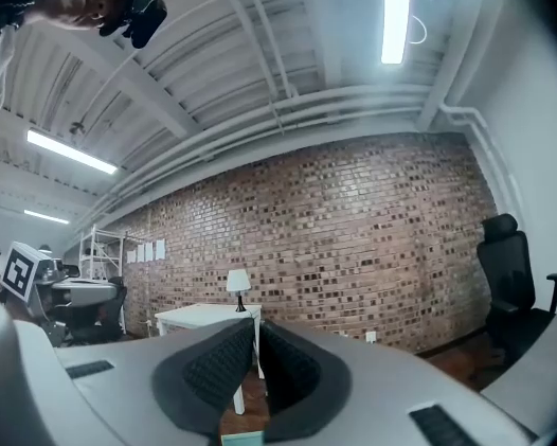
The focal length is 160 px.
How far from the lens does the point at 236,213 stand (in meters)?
1.701

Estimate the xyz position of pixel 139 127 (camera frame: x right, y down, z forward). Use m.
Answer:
(-1.673, -1.235, 1.390)

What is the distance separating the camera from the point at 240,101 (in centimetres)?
154.2

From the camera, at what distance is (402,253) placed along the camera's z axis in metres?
1.241

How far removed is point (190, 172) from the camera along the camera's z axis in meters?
2.005

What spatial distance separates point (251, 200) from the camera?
1.699 metres

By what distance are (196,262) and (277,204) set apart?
45.12 inches

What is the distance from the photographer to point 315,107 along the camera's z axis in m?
1.367

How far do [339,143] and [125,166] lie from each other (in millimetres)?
3159

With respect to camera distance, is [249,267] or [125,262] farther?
[125,262]

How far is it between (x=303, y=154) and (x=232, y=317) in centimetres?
172.8

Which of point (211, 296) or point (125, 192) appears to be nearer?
point (211, 296)

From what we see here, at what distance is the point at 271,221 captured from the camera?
1.590 m

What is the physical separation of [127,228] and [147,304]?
4.953 feet

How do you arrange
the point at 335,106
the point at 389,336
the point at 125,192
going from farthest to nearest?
the point at 125,192
the point at 335,106
the point at 389,336

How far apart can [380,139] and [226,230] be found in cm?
200.1

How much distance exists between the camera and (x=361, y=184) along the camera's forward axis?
58.31 inches

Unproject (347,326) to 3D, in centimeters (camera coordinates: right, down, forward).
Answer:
(62.8, 88.9, 118.5)

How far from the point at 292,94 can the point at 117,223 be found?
3.826 metres

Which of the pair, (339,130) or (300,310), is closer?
(300,310)

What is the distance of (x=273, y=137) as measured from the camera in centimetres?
181.9

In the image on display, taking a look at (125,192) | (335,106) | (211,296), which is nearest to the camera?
(335,106)

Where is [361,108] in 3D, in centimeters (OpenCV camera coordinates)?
(97.6, -131.8, 155.5)
